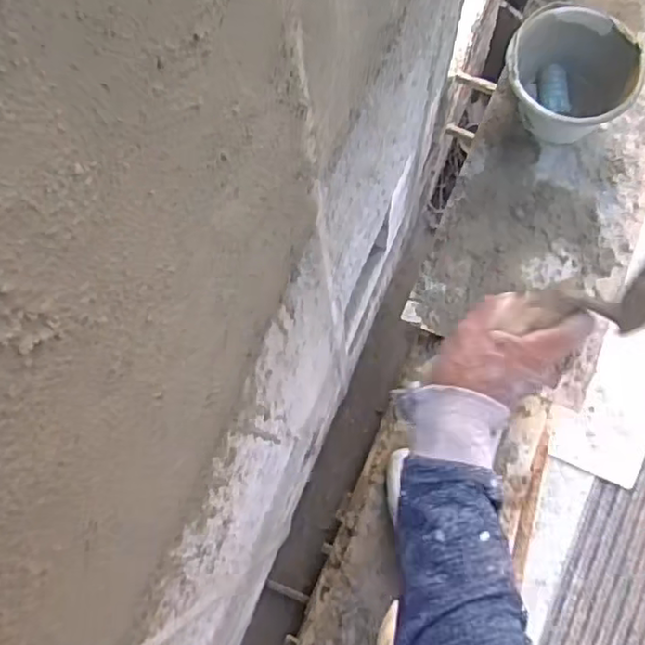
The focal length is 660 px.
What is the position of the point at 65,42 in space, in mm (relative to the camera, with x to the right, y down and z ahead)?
(-187, -205, 481)

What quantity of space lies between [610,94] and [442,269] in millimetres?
468

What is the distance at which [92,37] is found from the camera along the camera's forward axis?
50.8 centimetres

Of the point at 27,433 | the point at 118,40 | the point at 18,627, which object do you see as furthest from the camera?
the point at 18,627

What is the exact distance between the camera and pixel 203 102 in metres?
0.719

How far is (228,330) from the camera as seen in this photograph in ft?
3.865

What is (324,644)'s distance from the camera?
1.235 m

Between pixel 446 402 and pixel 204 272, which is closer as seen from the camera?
pixel 446 402

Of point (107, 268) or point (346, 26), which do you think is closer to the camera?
point (107, 268)

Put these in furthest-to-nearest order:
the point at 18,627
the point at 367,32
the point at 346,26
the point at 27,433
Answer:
the point at 367,32
the point at 346,26
the point at 18,627
the point at 27,433

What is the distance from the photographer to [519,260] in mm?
1316

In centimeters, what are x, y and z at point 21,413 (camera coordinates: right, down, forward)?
(-27.4, 8.1, 63.5)

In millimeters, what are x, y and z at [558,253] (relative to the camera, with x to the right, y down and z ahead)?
(482, -141, 1315)

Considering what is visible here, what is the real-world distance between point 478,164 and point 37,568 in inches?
40.59

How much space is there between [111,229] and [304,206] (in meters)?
0.733

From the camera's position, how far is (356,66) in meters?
1.303

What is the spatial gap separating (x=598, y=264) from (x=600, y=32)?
0.447 meters

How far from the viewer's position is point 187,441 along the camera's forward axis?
3.981 ft

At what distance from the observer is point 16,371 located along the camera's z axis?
59.7 centimetres

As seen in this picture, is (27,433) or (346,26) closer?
(27,433)

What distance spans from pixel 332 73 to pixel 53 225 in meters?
0.737

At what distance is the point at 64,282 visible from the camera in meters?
0.610

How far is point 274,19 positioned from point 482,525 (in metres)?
0.669
